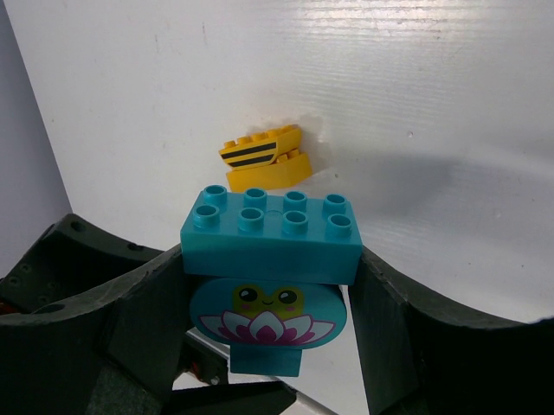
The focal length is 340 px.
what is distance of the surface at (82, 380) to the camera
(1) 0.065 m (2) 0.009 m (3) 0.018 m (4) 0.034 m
(1)
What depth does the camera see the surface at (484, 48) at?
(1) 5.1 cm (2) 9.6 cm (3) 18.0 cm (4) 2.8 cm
(3)
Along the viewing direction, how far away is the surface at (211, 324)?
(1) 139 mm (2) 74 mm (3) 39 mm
(1)
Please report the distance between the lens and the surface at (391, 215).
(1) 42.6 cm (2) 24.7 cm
(2)
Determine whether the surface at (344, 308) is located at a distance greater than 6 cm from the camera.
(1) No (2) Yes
(2)
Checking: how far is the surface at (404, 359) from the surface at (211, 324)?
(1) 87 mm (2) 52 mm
(1)
